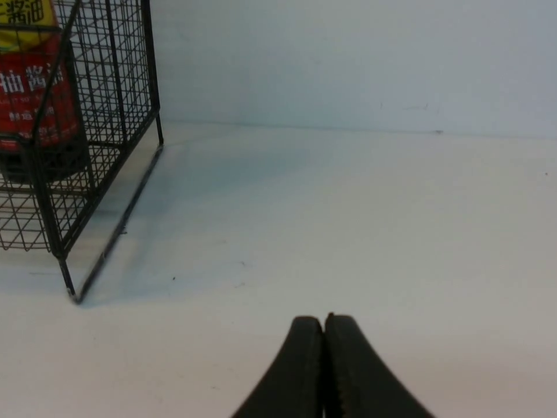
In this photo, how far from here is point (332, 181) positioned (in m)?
0.49

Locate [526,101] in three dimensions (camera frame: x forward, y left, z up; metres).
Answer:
(0.539, -0.258, 0.111)

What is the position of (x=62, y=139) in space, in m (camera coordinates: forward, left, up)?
(0.363, 0.144, 0.046)

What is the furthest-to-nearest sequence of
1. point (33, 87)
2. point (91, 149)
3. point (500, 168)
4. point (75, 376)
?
1. point (500, 168)
2. point (91, 149)
3. point (33, 87)
4. point (75, 376)

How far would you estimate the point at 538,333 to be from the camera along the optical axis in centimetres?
33.9

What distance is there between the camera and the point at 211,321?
0.35 meters

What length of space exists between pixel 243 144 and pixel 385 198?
0.542 ft

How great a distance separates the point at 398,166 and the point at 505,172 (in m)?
0.10

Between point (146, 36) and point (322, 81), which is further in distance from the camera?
point (322, 81)

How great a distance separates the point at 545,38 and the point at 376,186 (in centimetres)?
21.9

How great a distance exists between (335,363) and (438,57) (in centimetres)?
48.6

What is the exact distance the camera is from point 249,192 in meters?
0.48

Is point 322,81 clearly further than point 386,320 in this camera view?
Yes

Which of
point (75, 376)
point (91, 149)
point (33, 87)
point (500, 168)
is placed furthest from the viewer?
point (500, 168)

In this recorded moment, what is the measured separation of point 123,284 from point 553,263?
0.32 metres

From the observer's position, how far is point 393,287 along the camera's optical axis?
1.230 feet

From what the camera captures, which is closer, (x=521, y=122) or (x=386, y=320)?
(x=386, y=320)

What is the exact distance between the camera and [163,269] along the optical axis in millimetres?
390

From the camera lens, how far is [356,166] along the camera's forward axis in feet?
1.69

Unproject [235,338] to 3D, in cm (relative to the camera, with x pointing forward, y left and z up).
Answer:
(33.7, 2.7, -8.3)

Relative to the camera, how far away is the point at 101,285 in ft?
1.24

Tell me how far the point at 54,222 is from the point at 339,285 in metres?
0.19

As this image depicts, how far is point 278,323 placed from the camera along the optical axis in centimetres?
34.6
